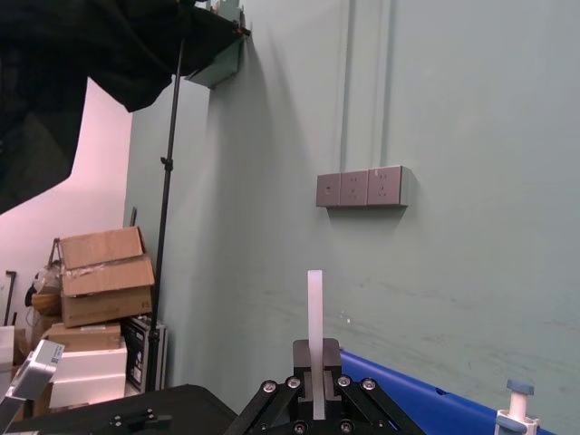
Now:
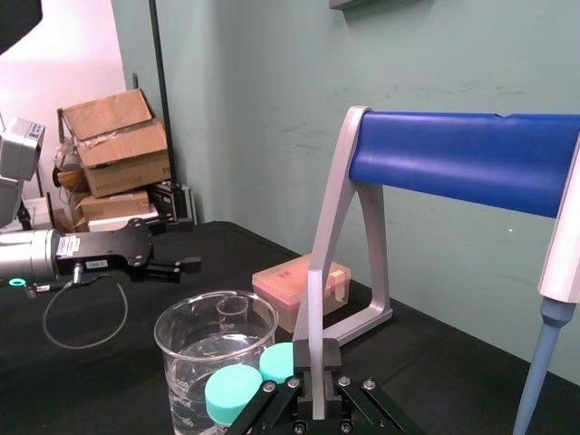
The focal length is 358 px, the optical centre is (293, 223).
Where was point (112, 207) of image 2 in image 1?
[81, 339]
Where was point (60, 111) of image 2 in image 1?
[56, 240]
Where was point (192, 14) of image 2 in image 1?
[198, 176]
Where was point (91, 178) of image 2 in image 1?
[66, 305]
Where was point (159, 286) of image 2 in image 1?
out of view
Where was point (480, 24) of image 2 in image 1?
[435, 246]
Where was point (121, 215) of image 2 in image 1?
[88, 349]
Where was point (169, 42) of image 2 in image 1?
[174, 191]
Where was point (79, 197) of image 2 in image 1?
[48, 321]
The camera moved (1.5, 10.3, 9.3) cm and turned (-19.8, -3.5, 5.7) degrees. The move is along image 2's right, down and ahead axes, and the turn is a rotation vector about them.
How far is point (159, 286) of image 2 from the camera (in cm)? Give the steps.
Match in image 1: out of view, so can't triangulate
Depth by eye ≈ 57.3 cm
